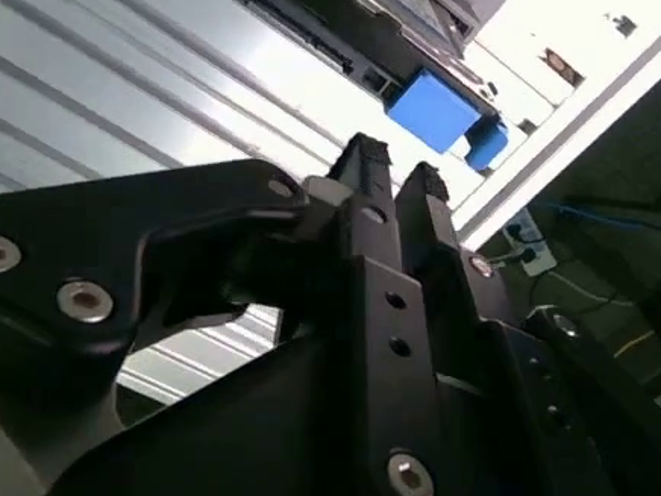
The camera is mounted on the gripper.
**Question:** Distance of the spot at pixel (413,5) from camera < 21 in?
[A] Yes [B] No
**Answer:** [A] Yes

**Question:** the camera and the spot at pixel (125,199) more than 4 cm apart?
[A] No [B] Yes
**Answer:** [B] Yes

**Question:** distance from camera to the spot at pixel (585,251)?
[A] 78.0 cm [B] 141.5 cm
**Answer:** [B] 141.5 cm

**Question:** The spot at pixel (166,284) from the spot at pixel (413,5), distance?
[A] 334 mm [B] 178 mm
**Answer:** [B] 178 mm

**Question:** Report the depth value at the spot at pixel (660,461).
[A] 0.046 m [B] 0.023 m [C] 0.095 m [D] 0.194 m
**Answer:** [C] 0.095 m

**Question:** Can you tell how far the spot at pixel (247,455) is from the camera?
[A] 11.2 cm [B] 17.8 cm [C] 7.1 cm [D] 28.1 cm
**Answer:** [C] 7.1 cm

